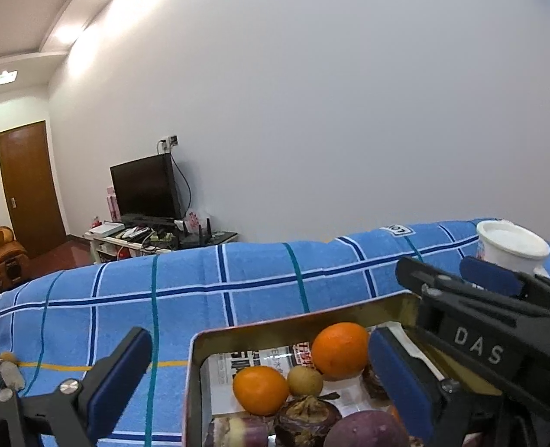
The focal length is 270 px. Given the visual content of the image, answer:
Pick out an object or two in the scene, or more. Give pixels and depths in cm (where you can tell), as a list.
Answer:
- round purple fruit (361,445): 8.7 cm
- small yellowish fruit (305,380): 16.2 cm
- mangosteen (305,419): 12.7 cm
- metal tray (197,391)

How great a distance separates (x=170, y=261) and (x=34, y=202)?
430.9 centimetres

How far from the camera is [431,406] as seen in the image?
2.08 inches

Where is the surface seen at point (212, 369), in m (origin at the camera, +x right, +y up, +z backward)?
(-0.051, -0.119, -0.190)

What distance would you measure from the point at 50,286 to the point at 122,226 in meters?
1.932

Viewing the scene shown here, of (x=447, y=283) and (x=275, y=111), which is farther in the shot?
(x=275, y=111)

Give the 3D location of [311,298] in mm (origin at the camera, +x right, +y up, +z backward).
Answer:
(38, -77, -265)

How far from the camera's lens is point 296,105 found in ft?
4.019

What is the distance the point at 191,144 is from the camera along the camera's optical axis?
160.0 centimetres

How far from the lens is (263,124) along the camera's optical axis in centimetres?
133.5

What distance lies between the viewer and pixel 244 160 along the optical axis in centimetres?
145.1

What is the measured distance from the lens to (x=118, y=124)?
76.03 inches

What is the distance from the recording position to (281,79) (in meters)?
1.212

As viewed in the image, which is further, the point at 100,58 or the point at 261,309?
the point at 100,58

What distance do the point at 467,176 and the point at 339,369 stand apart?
3.753ft

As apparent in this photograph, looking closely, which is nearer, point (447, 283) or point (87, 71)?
point (447, 283)

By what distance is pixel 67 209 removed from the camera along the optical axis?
10.153 ft

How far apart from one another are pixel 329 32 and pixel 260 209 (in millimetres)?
1034
